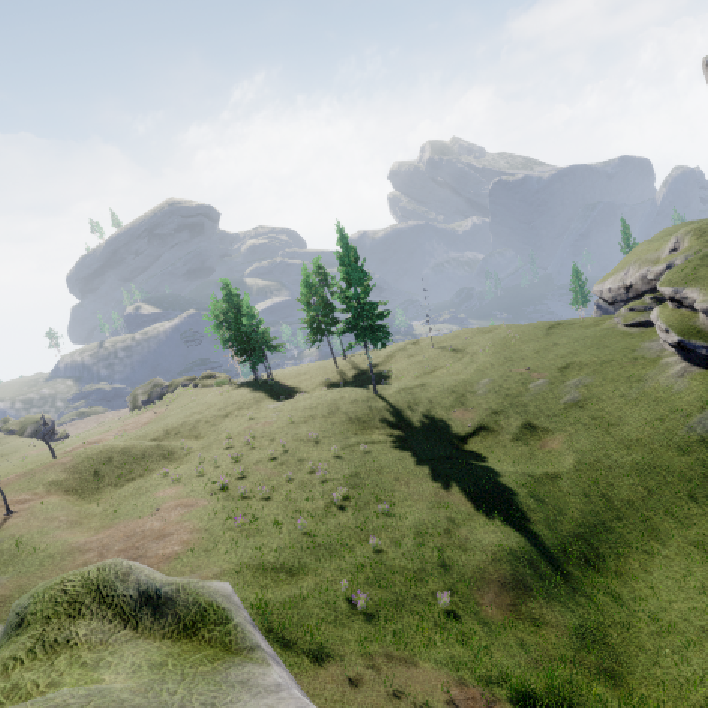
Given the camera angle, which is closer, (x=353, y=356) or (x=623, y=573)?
(x=623, y=573)

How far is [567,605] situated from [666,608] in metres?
3.99

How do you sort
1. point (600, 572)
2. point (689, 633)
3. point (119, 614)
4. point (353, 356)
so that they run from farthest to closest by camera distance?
point (353, 356), point (600, 572), point (689, 633), point (119, 614)

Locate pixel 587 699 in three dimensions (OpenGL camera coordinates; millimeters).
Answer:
(7510, -11065, -15148)

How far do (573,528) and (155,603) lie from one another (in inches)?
984

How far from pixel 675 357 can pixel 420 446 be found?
19981 mm

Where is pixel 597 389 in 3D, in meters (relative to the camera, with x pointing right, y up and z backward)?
(18.24, -2.65, -34.42)

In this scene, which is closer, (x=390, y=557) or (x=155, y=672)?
(x=155, y=672)

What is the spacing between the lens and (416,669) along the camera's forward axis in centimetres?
1575

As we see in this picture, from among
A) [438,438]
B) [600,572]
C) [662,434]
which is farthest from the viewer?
[438,438]

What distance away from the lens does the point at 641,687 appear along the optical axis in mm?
16447

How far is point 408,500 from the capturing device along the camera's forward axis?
27156 mm

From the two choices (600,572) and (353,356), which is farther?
(353,356)

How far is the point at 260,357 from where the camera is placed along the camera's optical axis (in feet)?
186

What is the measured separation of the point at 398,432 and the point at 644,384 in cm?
1796

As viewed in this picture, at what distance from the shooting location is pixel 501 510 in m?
25.5

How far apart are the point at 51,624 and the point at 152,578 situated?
0.70m

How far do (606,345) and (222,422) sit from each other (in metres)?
34.5

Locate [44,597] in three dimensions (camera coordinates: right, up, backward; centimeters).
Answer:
(-228, -181, -386)

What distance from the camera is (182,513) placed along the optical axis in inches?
1008

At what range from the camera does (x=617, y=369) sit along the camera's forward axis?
117ft

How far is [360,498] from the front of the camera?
27.4 meters

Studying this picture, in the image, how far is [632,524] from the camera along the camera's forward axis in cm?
2397
